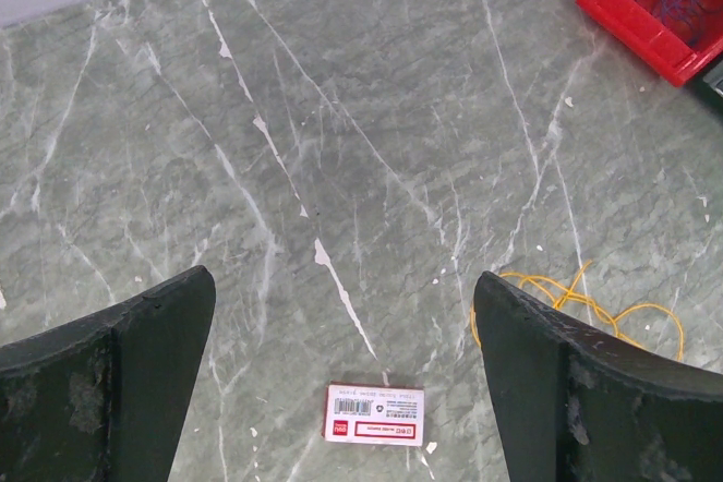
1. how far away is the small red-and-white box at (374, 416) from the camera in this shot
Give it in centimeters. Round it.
That's 33 cm.
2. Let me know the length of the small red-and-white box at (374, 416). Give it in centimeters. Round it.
Best guess, 7 cm.
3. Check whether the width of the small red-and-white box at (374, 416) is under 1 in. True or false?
false
